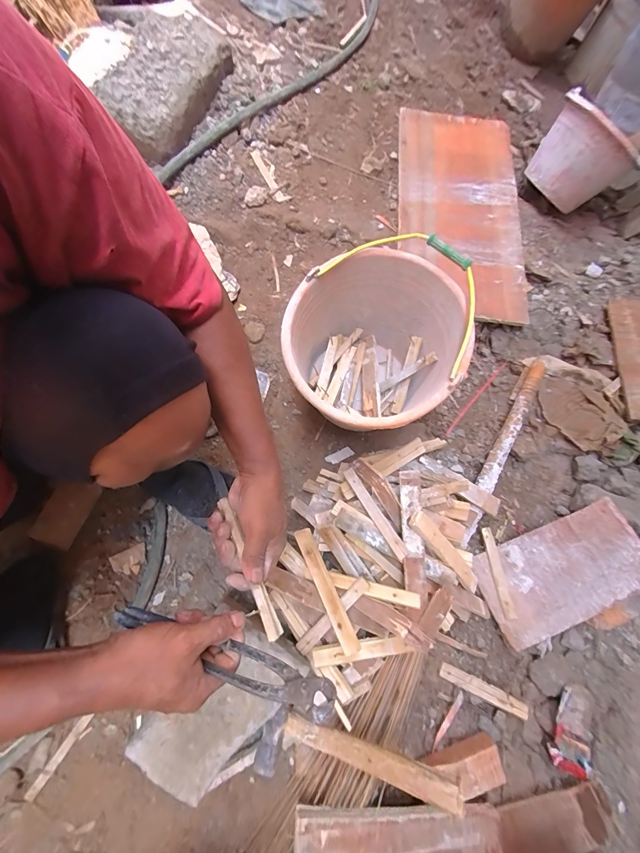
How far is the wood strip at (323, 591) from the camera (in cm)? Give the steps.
Opposite edges: (300, 530), (354, 655)
True size ~ 21.6 cm
Apparent size = sqrt((354 - 300)**2 + (655 - 530)**2) = 136 px
Focal length ~ 340 px
Depth = focal length * true size / apparent size = 340 * 21.6 / 136 = 54.0 cm
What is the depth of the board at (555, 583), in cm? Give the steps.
Opposite edges: (488, 608), (639, 539)
True size ~ 30.7 cm
Apparent size = sqrt((639 - 488)**2 + (608 - 539)**2) = 166 px
Depth = focal length * true size / apparent size = 340 * 30.7 / 166 = 62.9 cm
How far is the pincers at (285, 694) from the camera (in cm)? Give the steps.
Opposite edges: (119, 611), (333, 706)
True size ~ 22.2 cm
Apparent size = sqrt((333 - 119)**2 + (706 - 611)**2) = 234 px
Depth = focal length * true size / apparent size = 340 * 22.2 / 234 = 32.3 cm
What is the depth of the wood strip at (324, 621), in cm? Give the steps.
Opposite edges: (365, 581), (299, 651)
True size ~ 15.2 cm
Apparent size = sqrt((365 - 299)**2 + (651 - 581)**2) = 96 px
Depth = focal length * true size / apparent size = 340 * 15.2 / 96 = 53.8 cm
